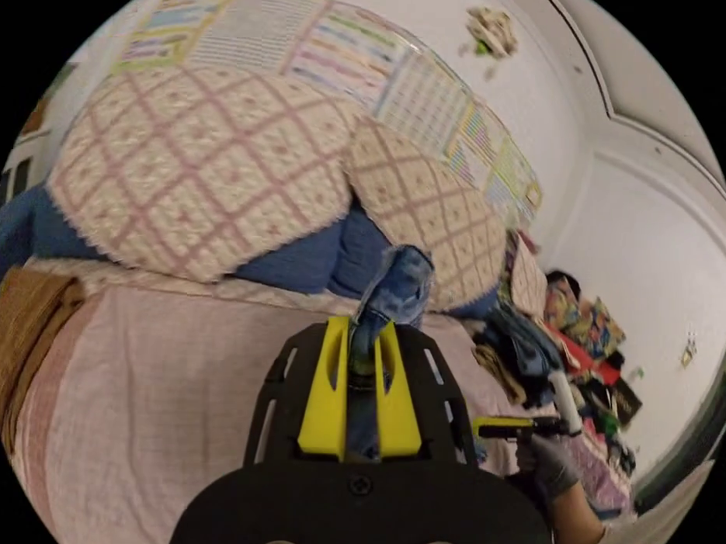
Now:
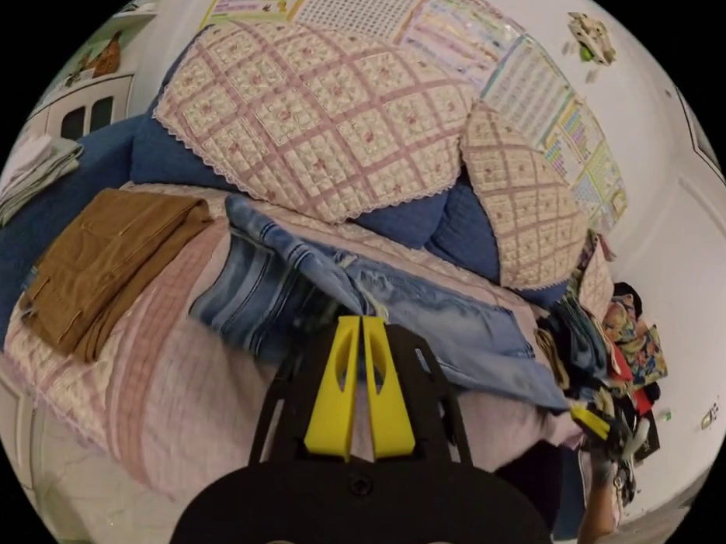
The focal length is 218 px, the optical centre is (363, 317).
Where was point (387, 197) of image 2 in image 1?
[263, 242]
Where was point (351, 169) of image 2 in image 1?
[217, 217]
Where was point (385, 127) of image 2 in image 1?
[252, 163]
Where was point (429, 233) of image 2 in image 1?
[326, 273]
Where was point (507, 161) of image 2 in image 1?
[401, 176]
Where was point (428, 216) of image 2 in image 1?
[320, 255]
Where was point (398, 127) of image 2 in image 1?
[268, 161]
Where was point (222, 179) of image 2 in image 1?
[95, 250]
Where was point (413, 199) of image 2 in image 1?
[297, 239]
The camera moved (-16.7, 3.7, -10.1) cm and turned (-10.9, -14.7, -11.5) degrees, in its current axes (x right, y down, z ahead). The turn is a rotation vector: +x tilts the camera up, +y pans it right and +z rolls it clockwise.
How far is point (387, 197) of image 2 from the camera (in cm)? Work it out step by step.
In image 1: (263, 242)
Lens distortion: too large to triangulate
Depth: about 67.3 cm
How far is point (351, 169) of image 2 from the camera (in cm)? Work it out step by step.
In image 1: (217, 217)
Lens distortion: too large to triangulate
Depth: about 60.1 cm
